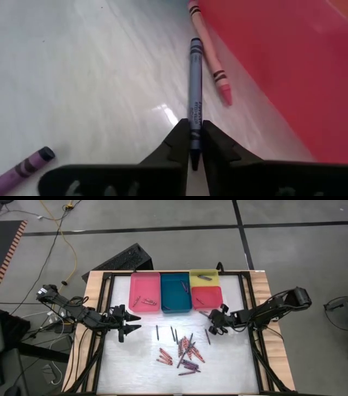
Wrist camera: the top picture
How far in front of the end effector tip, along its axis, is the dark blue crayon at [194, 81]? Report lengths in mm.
6 millimetres.
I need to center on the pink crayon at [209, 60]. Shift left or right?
Right.
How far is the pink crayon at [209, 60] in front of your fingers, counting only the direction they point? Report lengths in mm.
17 millimetres.
